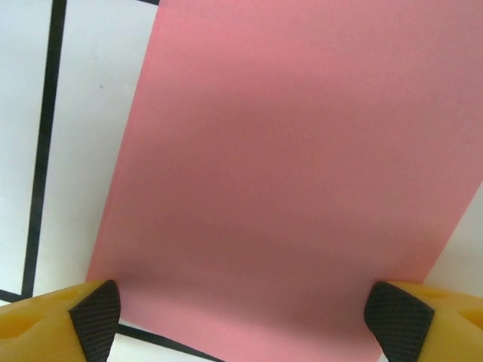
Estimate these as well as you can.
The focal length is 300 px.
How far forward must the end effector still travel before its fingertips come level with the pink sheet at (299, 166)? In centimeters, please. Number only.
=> 0.8
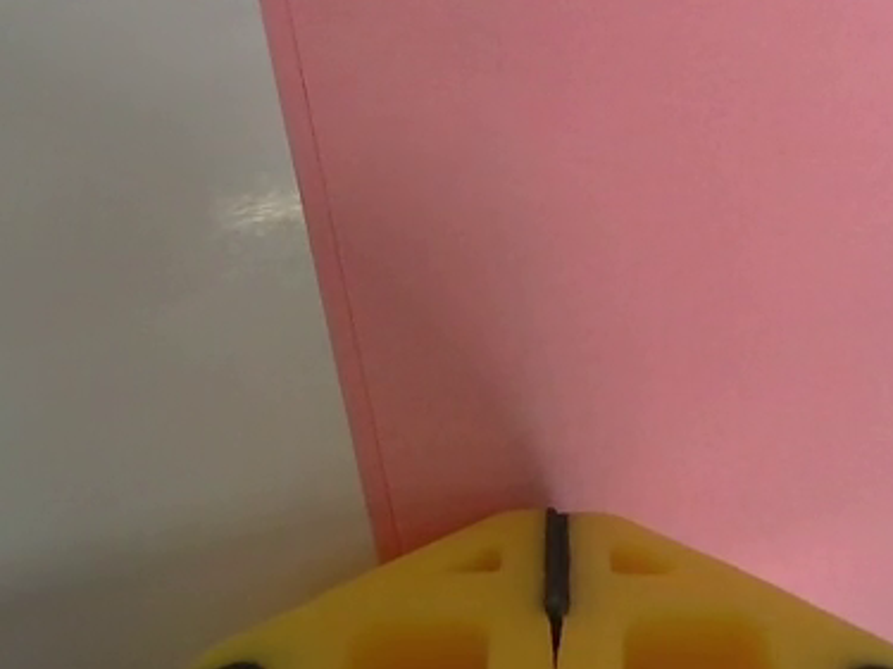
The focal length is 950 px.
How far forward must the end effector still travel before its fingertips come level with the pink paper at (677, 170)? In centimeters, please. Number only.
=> 2.4
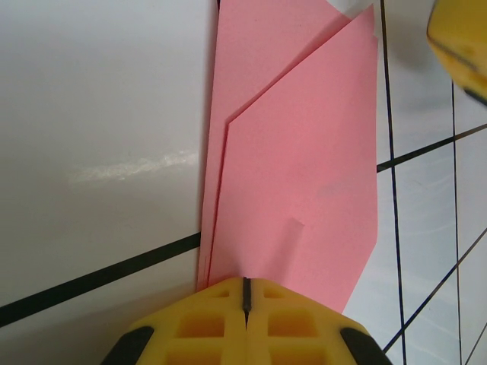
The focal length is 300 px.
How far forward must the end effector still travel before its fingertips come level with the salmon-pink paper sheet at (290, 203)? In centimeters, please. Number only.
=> 2.7
